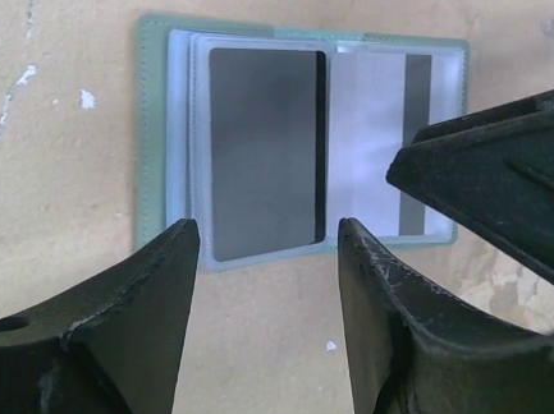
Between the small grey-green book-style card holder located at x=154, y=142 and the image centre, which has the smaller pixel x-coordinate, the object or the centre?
the object

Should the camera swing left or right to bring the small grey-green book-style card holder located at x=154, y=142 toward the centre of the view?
left

